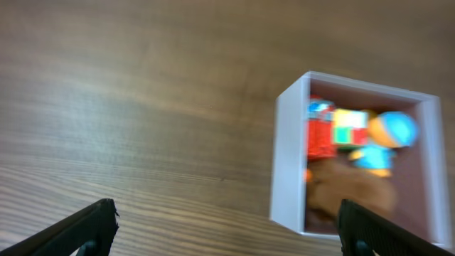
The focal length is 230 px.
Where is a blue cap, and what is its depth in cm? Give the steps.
Position in the image: (400, 125)
Opposite edges: (390, 111), (413, 143)
Size in pixels = √((413 − 390)² + (143 − 111)²) = 39 px
Real size ≈ 5.2 cm
Distance = focal length × real size ÷ size in pixels = 230 × 5.2 ÷ 39 = 30.7 cm
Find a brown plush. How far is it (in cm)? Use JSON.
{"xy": [340, 182], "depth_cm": 29.1}
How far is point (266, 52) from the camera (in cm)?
38.6
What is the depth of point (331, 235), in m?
0.250
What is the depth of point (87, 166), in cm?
30.5
